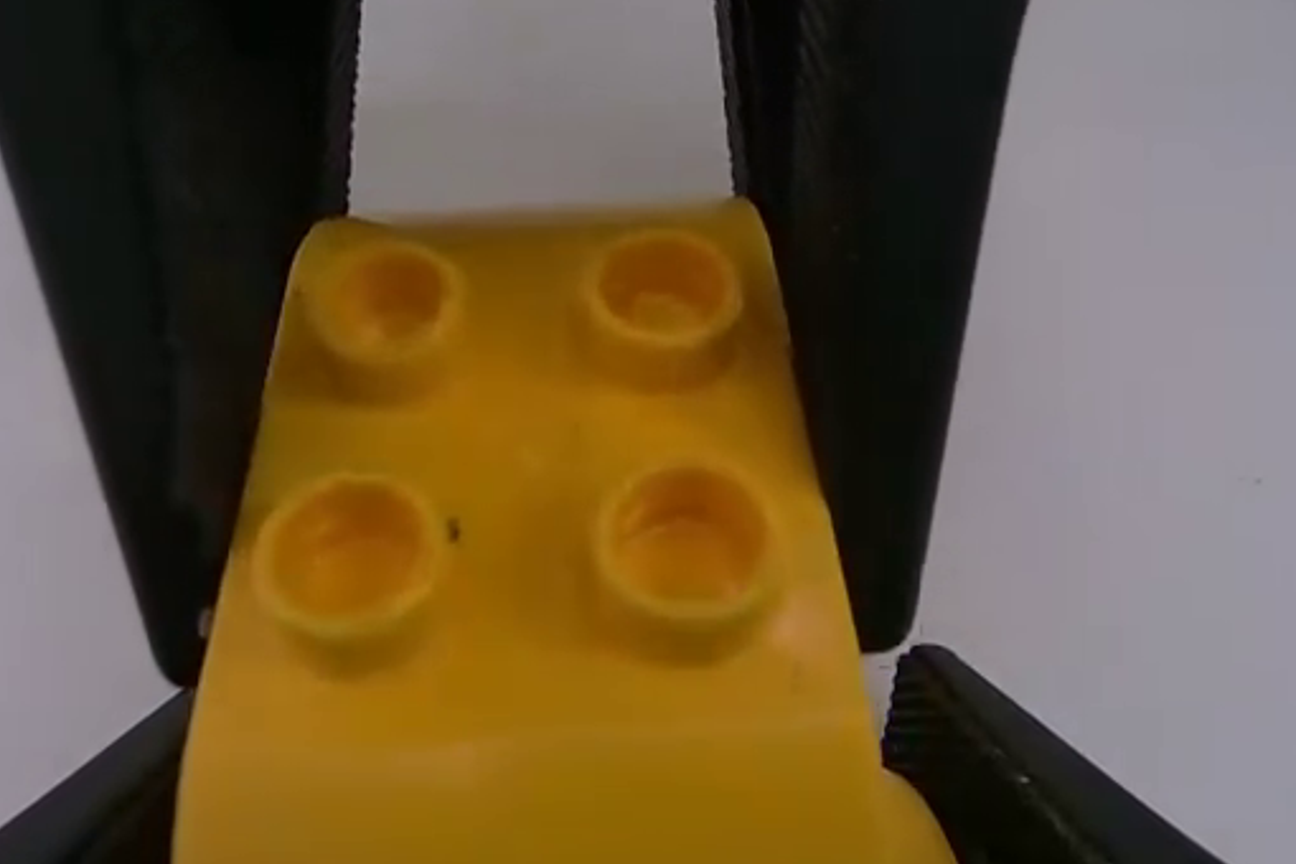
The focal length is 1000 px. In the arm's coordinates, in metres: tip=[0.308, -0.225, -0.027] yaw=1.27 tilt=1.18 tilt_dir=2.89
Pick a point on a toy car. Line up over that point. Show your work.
Toy car: pixel (532, 824)
Spot straight below the gripper: (581, 710)
Gap right in the image ~ 0.002 m
Gap up in the image ~ -0.022 m
Image right, in the arm's axes = (cos(yaw), sin(yaw)) = (cos(1.27), sin(1.27)) = (0.296, 0.955)
Image up, in the arm's axes = (-sin(yaw), cos(yaw)) = (-0.955, 0.296)
Move = gap right * image right + gap up * image up = 0.002 * (0.296, 0.955) + (-0.022) * (-0.955, 0.296) = (0.022, -0.005) m
New position = tip + move = (0.308, -0.225) + (0.022, -0.005) = (0.330, -0.230) m
Length of the move = sqrt(0.022**2 + (-0.005)**2) = 0.023 m
Lined up to begin with (within 0.02 m)? 0.023 >= 0.02, so no
